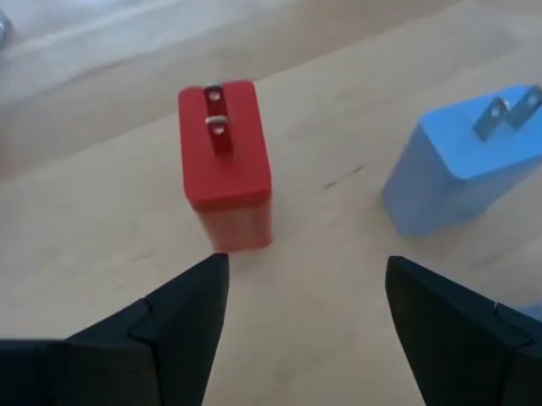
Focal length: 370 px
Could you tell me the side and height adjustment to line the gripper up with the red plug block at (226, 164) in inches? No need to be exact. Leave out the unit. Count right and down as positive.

(-1, -1)

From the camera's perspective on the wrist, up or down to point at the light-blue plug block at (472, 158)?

up

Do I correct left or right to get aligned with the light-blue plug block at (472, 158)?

right

